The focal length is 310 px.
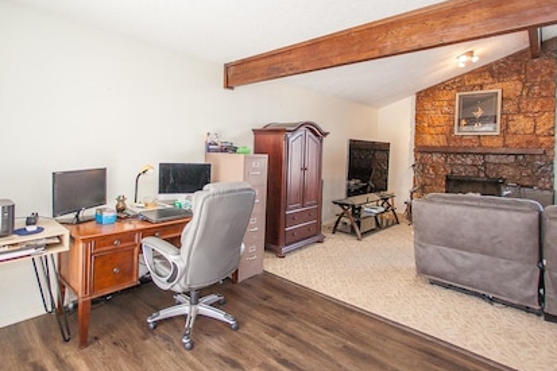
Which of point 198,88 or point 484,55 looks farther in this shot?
point 484,55

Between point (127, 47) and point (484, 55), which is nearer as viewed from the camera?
point (127, 47)

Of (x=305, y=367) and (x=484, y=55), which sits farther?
(x=484, y=55)

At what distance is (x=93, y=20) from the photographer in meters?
2.28

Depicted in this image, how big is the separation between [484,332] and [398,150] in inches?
199

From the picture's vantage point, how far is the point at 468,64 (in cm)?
598

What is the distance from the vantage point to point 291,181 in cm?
401

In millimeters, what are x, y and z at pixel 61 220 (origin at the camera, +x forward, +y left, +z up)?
(2232, 1723, -270)

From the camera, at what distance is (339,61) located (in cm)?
281

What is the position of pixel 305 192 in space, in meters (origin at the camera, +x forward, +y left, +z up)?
(4.28, -0.31, -0.07)

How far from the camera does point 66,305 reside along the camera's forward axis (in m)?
2.36

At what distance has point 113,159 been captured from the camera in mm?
2643

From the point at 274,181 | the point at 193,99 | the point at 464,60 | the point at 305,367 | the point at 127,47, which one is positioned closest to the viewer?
the point at 305,367

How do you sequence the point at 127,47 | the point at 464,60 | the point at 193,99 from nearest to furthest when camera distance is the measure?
the point at 127,47 → the point at 193,99 → the point at 464,60

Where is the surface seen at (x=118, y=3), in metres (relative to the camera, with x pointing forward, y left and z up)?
(2.01, 1.17, 1.32)

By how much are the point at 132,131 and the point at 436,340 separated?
2.99m

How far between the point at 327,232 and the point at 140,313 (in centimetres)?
340

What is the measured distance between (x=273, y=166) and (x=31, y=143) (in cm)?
257

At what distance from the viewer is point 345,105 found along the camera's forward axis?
611 cm

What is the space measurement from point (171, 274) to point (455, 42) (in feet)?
8.26

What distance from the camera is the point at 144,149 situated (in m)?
2.89

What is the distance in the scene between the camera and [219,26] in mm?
2500

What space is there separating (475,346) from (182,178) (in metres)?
2.64
